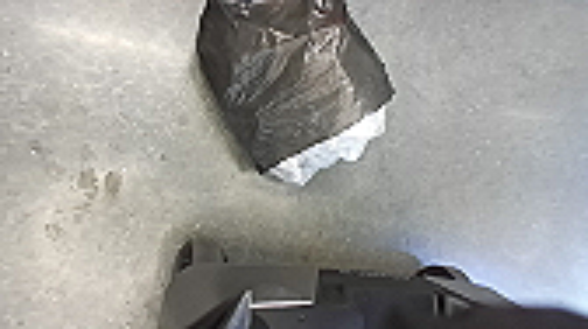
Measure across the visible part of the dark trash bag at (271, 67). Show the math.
Physical size ≈ 24.7 cm
Edges: (220, 95), (353, 25)
Apparent size = √((353 - 220)² + (95 - 25)²) = 150 px
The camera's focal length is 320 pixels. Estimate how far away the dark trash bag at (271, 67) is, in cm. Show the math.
Depth = focal length × physical size / apparent size = 320 × 24.7 / 150 = 52.7 cm
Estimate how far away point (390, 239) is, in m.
0.805
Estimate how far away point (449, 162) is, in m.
0.898
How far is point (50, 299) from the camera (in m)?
0.550
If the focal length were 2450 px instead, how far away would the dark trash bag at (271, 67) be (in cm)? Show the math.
Depth = focal length × physical size / apparent size = 2450 × 24.7 / 150 = 403.4 cm
